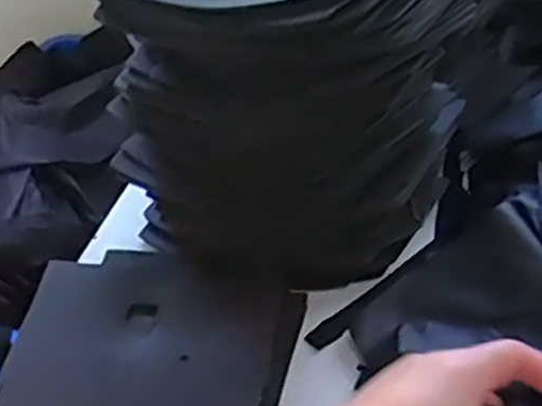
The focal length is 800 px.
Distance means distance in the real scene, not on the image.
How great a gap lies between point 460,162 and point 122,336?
39.1 centimetres

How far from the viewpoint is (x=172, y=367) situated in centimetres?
66.4

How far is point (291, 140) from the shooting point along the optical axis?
645 mm

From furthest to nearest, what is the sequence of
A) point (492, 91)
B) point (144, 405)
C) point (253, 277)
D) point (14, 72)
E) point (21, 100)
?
point (14, 72) > point (21, 100) > point (492, 91) > point (253, 277) > point (144, 405)

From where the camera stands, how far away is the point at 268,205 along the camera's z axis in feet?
2.252

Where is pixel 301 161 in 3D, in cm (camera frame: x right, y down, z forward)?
(2.5, -3.4, 65.7)

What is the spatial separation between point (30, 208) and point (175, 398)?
516 millimetres

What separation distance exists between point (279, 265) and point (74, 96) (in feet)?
1.772

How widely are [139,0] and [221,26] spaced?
6.4 cm

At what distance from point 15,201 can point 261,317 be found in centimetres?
52.1

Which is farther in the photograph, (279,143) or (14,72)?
(14,72)

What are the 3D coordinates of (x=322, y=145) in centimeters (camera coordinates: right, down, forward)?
(4.2, -4.6, 64.5)

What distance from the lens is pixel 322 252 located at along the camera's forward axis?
27.84 inches

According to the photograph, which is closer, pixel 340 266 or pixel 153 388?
pixel 153 388

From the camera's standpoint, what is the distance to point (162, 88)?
663 millimetres

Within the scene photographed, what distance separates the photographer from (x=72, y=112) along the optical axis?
1.127m

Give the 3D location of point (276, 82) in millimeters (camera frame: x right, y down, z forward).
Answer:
(5, -90, 610)

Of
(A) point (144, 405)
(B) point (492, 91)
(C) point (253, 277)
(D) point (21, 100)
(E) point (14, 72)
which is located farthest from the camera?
(E) point (14, 72)

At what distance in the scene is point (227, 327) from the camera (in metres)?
0.674

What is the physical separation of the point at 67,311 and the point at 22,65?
2.156 feet

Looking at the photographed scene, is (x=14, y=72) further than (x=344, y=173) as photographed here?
Yes

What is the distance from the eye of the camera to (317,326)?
2.325 ft

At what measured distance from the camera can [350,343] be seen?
2.214 ft
